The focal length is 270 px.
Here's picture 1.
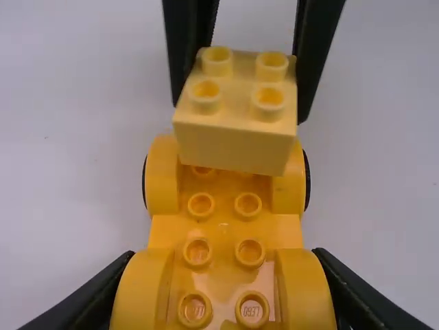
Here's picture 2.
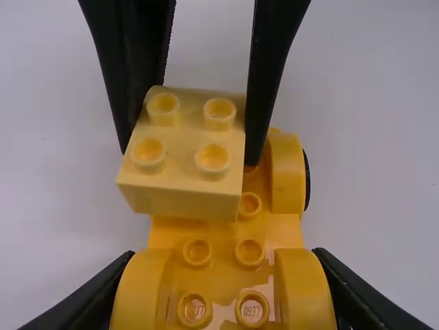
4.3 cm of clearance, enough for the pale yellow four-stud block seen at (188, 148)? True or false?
True.
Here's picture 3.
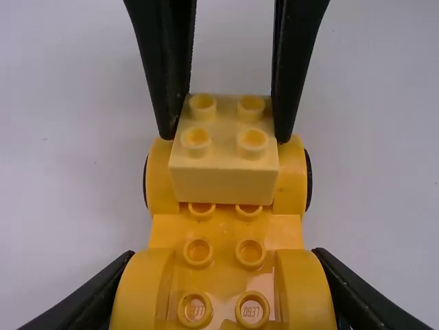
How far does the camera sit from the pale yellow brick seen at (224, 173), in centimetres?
8 cm.
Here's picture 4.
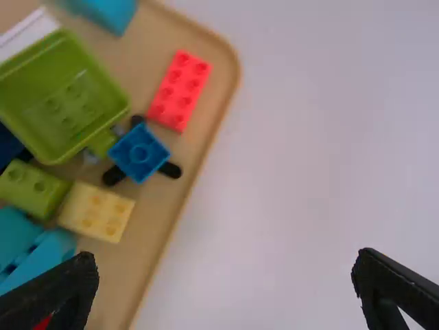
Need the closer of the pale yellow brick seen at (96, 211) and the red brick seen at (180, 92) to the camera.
The pale yellow brick.
